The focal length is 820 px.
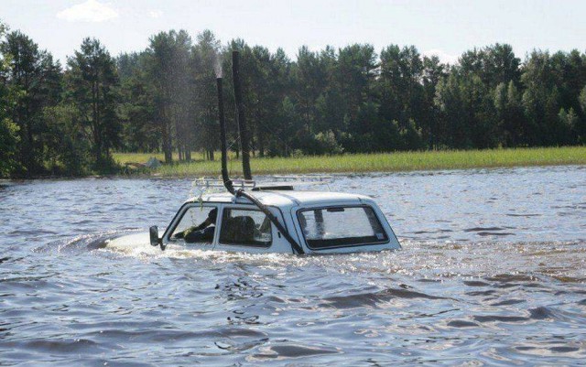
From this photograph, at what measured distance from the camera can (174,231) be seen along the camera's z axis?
1195 centimetres

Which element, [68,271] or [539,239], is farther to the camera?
[539,239]

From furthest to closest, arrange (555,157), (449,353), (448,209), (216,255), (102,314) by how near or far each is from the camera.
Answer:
(555,157)
(448,209)
(216,255)
(102,314)
(449,353)

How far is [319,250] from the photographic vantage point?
1017 centimetres

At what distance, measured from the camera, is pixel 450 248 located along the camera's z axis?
12.6 metres

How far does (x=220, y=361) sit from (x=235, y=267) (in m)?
3.90

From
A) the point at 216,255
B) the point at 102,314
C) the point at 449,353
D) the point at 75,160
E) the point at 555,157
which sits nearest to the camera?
the point at 449,353

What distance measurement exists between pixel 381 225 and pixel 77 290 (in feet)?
13.3

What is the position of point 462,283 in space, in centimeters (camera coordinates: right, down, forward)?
(199, 117, 960)

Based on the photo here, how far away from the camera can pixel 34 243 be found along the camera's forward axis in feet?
56.8

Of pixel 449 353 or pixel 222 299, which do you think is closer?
pixel 449 353

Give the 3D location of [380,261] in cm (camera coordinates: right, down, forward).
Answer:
(110, 98, 1029)

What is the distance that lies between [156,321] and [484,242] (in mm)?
6846

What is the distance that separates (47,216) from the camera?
26.4m

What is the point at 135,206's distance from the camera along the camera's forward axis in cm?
3061

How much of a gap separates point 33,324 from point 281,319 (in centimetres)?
269

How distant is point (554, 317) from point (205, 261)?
5040mm

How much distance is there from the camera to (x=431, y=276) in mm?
10008

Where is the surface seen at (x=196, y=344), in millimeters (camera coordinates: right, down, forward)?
(-882, 1471, 7473)

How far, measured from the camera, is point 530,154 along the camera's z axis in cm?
5409

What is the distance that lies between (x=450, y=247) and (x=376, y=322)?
4953 mm

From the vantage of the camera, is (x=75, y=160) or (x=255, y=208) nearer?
(x=255, y=208)

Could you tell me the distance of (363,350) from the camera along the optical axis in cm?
700
